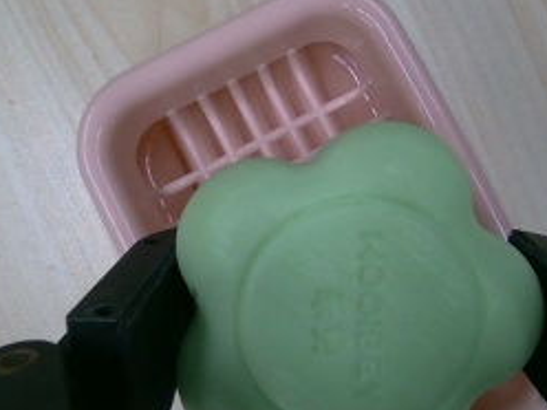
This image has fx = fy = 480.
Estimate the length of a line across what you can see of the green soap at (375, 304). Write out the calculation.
Actual size: about 5.4 cm
Endpoints: (200, 308), (542, 302)
Apparent size = sqrt((542 - 200)^2 + (308 - 302)^2) = 342 px
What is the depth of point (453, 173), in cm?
7.3
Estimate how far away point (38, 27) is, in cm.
14.5
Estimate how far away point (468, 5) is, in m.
0.147
